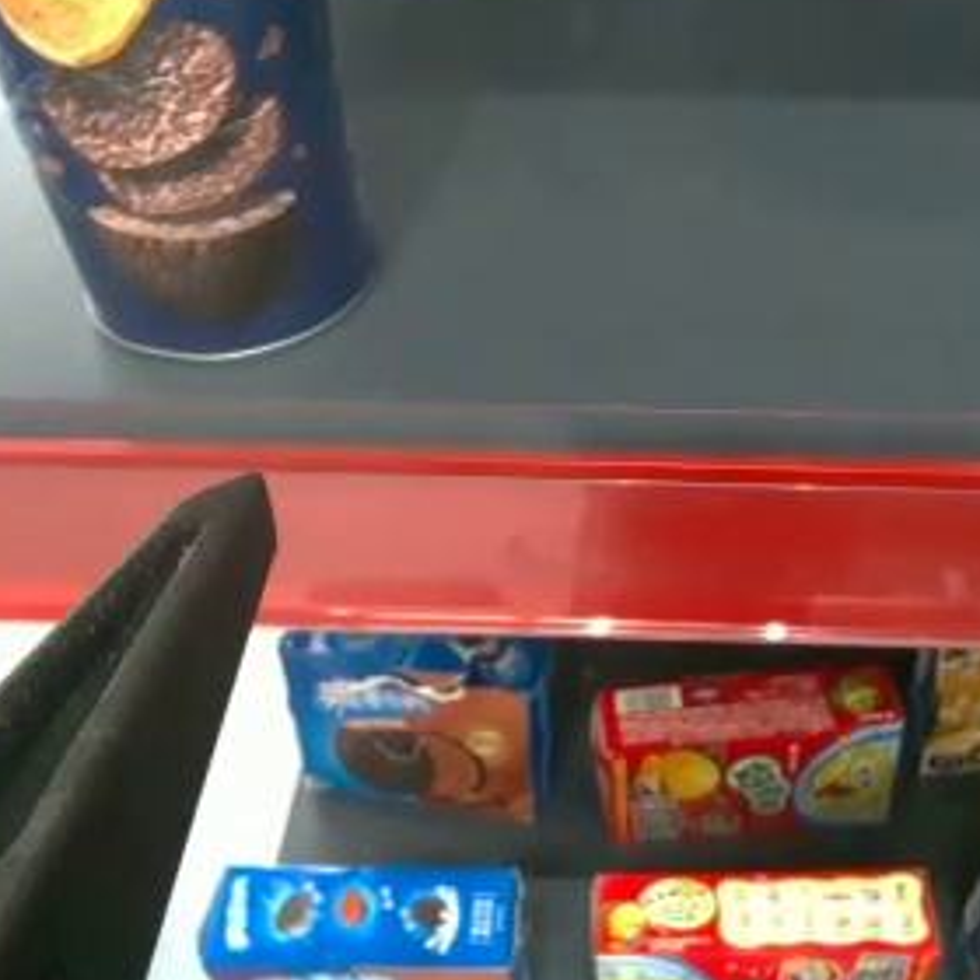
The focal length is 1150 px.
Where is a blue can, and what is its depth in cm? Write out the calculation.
Location: (155, 47)
Endpoints: (37, 162), (339, 105)
Span in the image = sqrt((339 - 37)^2 + (162 - 105)^2) = 307 px
Real span ≈ 5.7 cm
Depth = focal length * real span / span in the image = 1150 * 5.7 / 307 = 21.4 cm
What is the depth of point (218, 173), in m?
0.216
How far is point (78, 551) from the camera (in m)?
0.233
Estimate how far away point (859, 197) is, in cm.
27.9
